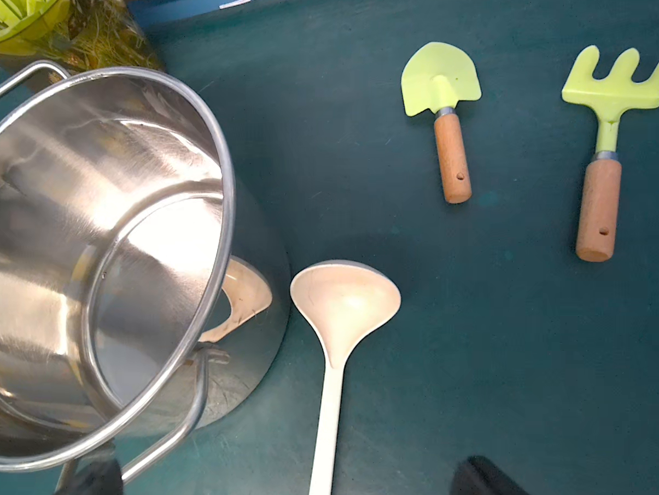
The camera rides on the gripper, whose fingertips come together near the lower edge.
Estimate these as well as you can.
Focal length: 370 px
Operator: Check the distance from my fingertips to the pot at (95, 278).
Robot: 0.406 m
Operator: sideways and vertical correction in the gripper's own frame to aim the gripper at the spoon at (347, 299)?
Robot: 0.057 m to the right and 0.070 m down
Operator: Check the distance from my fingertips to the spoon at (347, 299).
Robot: 0.233 m
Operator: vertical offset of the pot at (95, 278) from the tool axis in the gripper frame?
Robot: 0.107 m down
